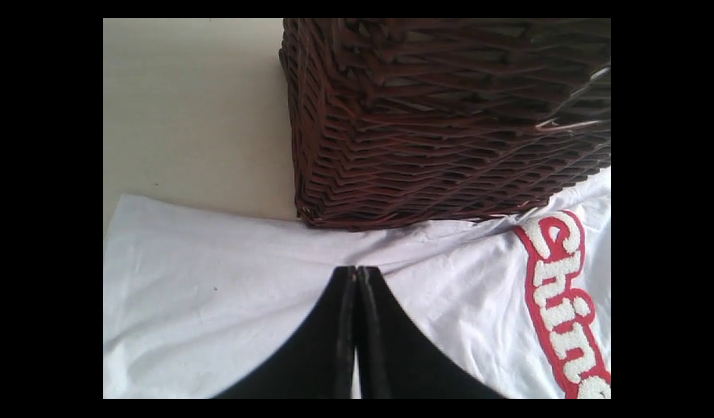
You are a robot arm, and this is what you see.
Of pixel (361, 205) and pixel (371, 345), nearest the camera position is pixel (371, 345).
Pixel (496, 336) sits 0.36 meters from the camera.
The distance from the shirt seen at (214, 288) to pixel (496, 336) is 0.25 meters.
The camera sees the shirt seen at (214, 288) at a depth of 0.33 meters.
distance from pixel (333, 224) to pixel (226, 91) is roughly 0.19 meters
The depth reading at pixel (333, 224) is 0.35 meters.
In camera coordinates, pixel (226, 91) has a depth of 0.42 meters.
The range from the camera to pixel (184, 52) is 0.43 meters.
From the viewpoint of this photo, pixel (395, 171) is 0.27 meters away.
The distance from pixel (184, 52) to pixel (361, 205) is 0.27 meters.
